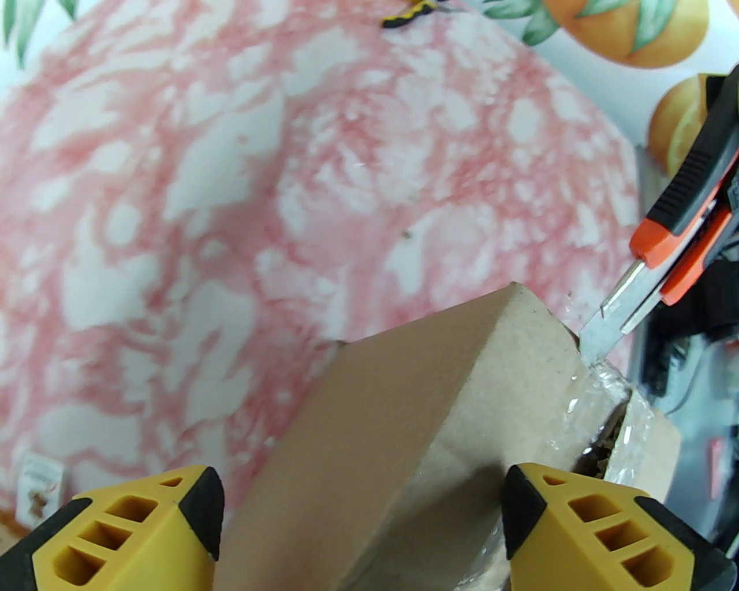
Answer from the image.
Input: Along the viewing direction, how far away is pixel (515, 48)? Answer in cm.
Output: Depth: 40.4 centimeters.
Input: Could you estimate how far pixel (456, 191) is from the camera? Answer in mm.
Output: The depth is 304 millimeters.
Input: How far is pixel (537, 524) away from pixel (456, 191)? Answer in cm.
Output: Looks like 27.5 centimeters.
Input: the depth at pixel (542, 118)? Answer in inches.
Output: About 14.9 inches.
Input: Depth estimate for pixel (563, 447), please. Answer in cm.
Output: It's about 9.8 centimeters away.
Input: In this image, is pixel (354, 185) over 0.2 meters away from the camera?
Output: yes
